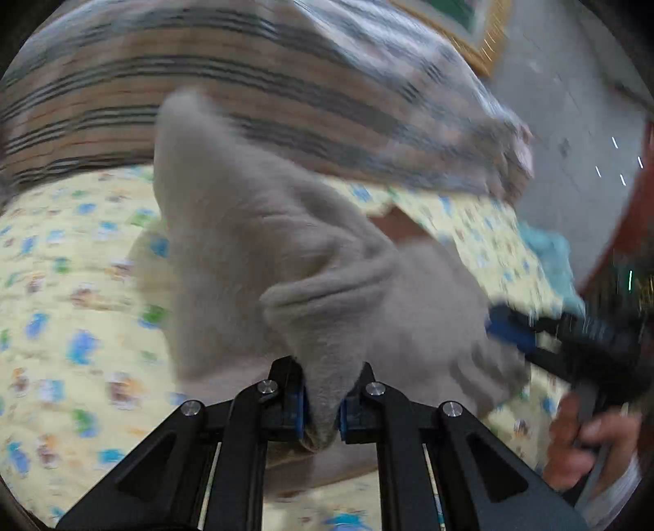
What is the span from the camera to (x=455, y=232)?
400 mm

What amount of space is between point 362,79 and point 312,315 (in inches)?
15.08

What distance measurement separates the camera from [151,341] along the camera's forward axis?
0.159 metres

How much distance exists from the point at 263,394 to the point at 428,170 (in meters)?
0.506

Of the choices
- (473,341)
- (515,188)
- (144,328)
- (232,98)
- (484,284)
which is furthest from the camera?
(515,188)

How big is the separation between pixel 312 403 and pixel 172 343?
12.9 cm

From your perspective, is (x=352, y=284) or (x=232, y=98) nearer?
(x=352, y=284)

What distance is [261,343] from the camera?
129 mm

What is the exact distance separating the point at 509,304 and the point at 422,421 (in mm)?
158

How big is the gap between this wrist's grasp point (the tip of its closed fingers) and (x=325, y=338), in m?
0.045

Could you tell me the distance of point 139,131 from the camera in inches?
10.06

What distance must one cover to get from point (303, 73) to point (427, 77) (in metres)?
0.240

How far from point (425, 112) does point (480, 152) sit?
7.70 inches

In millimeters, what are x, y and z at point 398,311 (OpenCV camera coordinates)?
(70, 35, 222)

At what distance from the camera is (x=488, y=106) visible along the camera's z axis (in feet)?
1.262

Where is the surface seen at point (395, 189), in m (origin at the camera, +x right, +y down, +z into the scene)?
(0.139, -0.162, 0.447)

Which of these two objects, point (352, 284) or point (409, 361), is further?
point (409, 361)

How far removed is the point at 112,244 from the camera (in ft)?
0.661

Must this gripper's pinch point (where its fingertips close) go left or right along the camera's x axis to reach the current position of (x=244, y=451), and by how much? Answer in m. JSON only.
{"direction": "left", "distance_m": 0.019}

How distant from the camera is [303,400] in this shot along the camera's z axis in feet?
0.250

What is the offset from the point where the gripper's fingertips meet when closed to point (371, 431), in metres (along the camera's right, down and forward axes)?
(0.015, 0.013, -0.066)

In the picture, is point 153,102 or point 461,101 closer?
point 153,102

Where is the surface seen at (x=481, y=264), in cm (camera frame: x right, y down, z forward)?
(27.2, -1.7, 36.9)

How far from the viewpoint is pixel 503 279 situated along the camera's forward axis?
36.6cm

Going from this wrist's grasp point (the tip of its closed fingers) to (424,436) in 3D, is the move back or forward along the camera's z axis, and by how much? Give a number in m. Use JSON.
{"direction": "back", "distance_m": 0.067}

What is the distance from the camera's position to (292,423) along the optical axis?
0.065 m

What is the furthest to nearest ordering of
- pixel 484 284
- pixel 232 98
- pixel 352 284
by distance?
pixel 484 284 → pixel 232 98 → pixel 352 284
